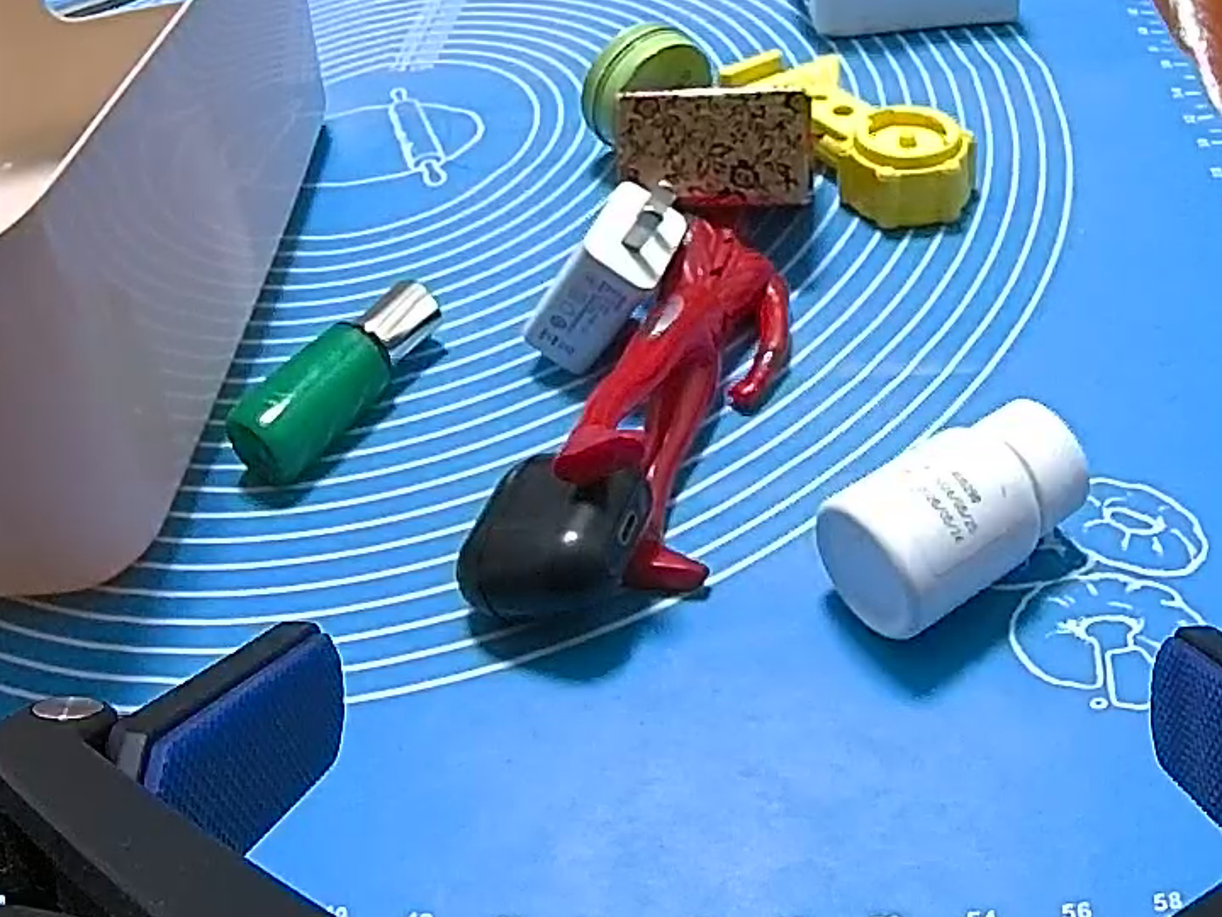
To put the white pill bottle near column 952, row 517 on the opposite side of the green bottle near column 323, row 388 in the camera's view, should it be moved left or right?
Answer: Left
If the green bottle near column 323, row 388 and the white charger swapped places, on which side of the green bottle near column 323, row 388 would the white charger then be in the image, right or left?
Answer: Left
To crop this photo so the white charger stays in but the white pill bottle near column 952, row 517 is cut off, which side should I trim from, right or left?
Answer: Right
